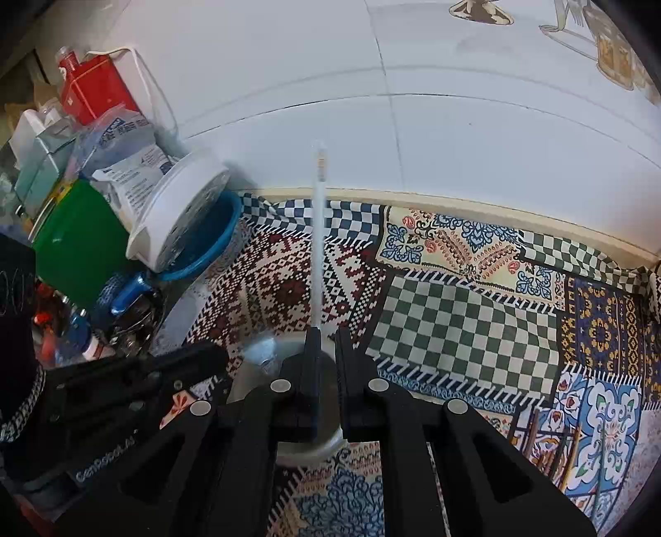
### How far back from the lens is the spot at pixel (401, 237)? Tell me briefly.
Around 30.2cm.

### 66cm — is the spot at pixel (424, 223) closer than that to the camera? Return a boolean.
true

### what's the real distance the spot at pixel (149, 147) to the spot at pixel (151, 360)
Answer in a sentence.
I'd say 35.6cm.

### How far is the spot at pixel (269, 320) from where the picture was taken? Tell me briefly.
About 29.6cm from the camera.

### depth from camera for the spot at pixel (151, 360)
Tell me briefly.
Somewhere near 11.6cm.

### Give an estimate of the distance between the spot at pixel (442, 276) and the spot at pixel (401, 237). Tell me briefly.
~7.4cm

### please estimate depth for the spot at pixel (352, 326)
Tell me briefly.
Roughly 26.2cm from the viewpoint.

